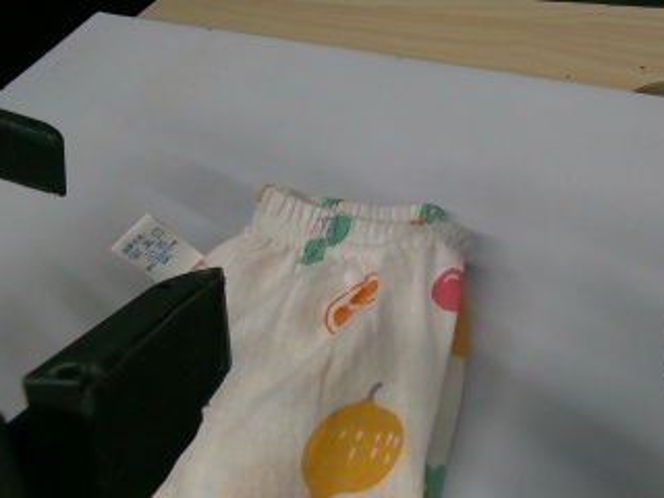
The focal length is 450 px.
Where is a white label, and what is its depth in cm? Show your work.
Pixel: (154, 247)
Edges: (144, 272), (174, 233)
Span in the image = √((174 − 144)² + (272 − 233)²) = 49 px
Physical span ≈ 2.0 cm
Depth = focal length × physical span / span in the image = 450 × 2.0 / 49 = 18.4 cm
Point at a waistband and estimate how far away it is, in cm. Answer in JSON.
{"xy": [357, 223], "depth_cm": 18.5}
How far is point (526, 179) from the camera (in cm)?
19.2
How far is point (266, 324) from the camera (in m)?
0.173
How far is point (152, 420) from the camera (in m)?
0.062
